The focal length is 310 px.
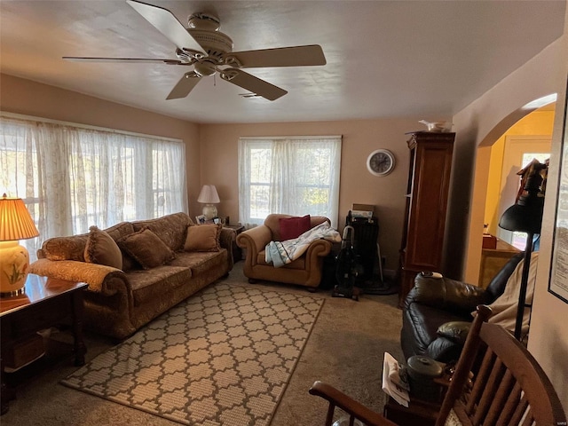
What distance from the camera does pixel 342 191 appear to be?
4.82 meters

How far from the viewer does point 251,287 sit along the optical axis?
401cm

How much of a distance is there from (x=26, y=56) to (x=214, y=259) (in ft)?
8.51

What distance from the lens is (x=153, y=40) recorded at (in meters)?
1.90

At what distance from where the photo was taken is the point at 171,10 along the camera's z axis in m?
1.55

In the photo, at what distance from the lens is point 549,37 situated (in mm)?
1712

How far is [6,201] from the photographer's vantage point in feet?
6.61

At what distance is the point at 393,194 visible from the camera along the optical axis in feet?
15.0

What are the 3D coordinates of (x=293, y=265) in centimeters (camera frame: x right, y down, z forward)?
(12, 68, 395)

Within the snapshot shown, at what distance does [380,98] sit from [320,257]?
197cm

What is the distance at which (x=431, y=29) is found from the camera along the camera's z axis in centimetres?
167

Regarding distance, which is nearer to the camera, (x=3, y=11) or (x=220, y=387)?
(x=3, y=11)

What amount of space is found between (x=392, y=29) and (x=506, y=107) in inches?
53.6

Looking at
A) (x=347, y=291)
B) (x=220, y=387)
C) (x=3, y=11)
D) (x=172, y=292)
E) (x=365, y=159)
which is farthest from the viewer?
(x=365, y=159)

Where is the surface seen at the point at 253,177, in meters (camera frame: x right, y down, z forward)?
(-0.52, -0.61, 5.24)

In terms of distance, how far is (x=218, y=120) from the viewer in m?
4.97

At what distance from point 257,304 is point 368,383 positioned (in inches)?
63.4

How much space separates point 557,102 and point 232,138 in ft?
15.4

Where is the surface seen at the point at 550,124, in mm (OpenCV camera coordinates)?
(3323, -1100, 3828)

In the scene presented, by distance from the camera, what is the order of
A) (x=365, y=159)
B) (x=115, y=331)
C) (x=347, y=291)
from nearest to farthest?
(x=115, y=331) → (x=347, y=291) → (x=365, y=159)

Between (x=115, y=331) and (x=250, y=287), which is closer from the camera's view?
(x=115, y=331)

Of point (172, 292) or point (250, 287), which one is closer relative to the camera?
point (172, 292)

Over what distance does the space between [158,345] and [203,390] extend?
74 cm
